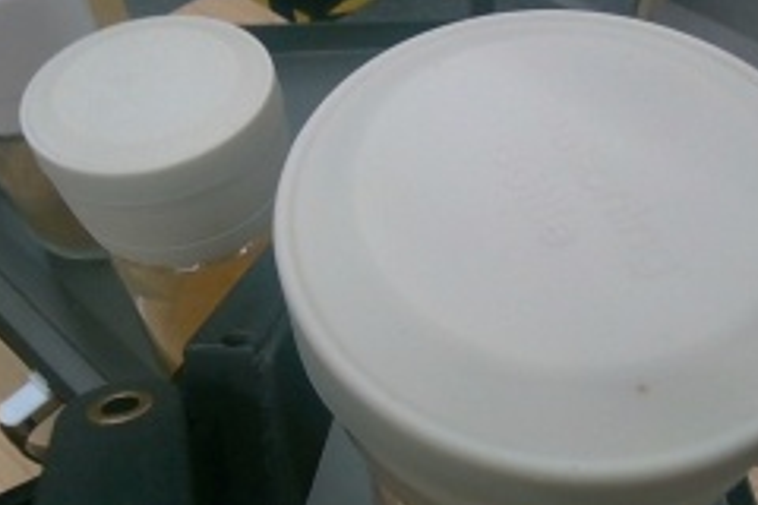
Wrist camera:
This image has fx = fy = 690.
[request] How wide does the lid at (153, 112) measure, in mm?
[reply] Maybe 48 mm.
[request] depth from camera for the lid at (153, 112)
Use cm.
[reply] 14.4 cm, roughly.
